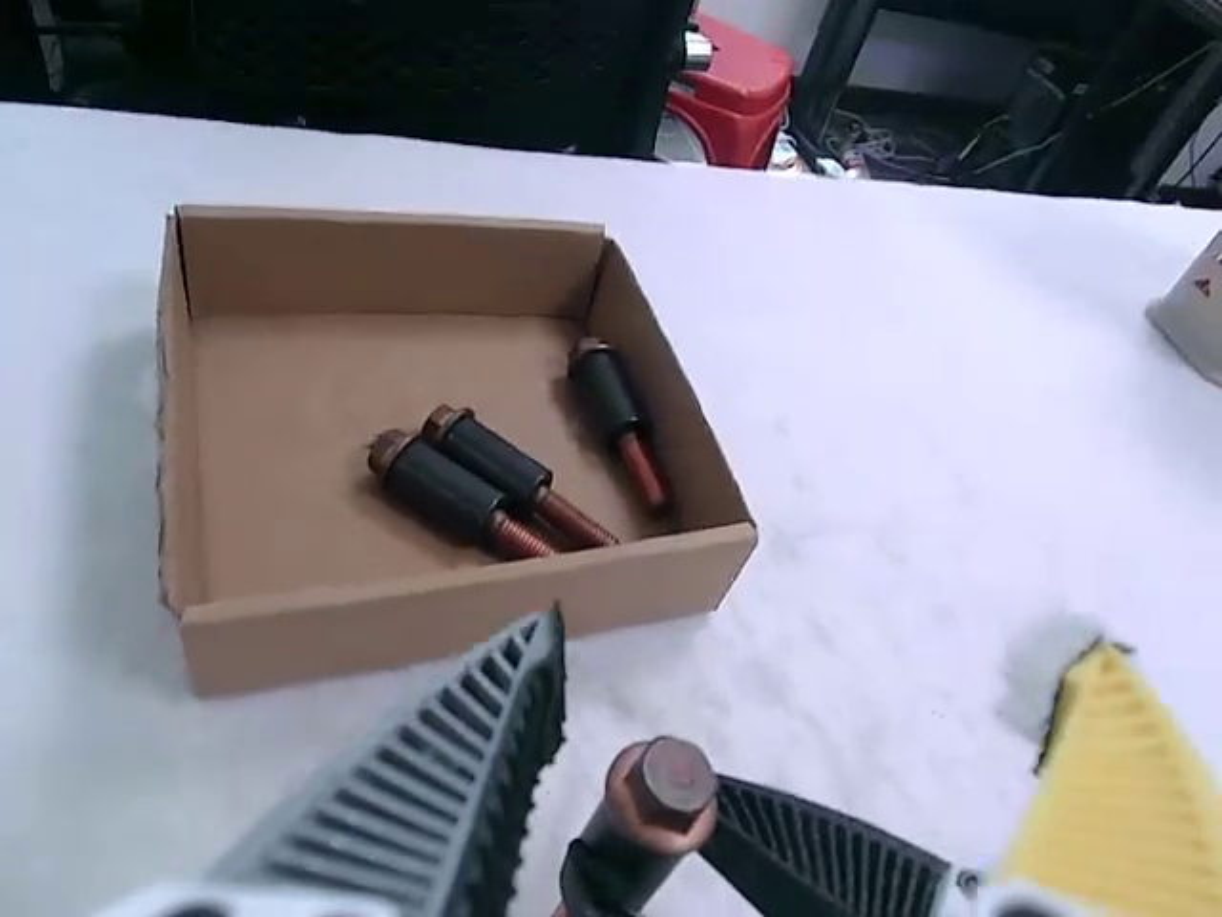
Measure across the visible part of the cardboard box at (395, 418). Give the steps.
True span ≈ 15.4 cm
Edge pixels: (162, 457), (679, 371)
Span in the image = √((679 − 162)² + (457 − 371)²) = 524 px
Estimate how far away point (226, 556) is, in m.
0.239
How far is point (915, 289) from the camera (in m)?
0.419
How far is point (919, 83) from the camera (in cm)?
188.4
